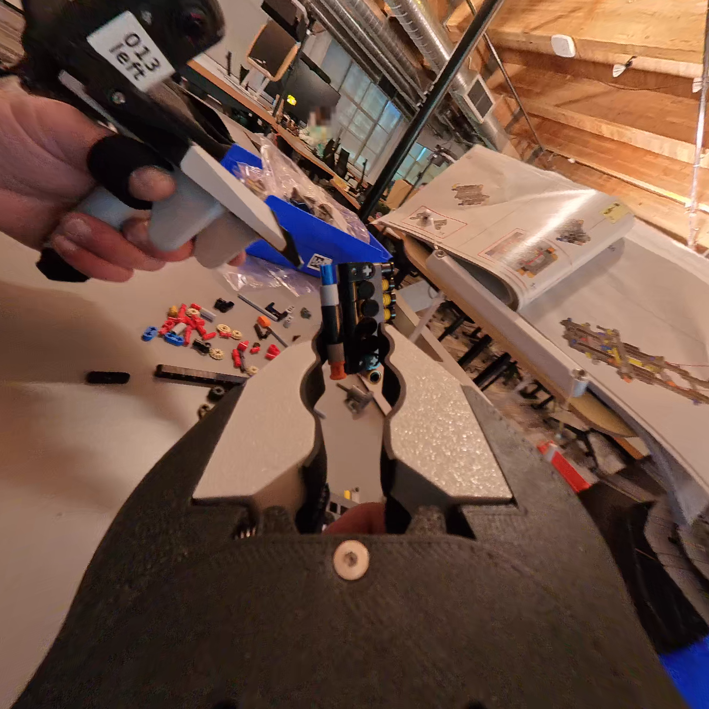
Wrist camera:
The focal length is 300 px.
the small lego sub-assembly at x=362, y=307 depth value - 5.0 inches
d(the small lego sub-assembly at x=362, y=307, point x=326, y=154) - 230.9 inches
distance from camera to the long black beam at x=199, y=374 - 9.7 inches
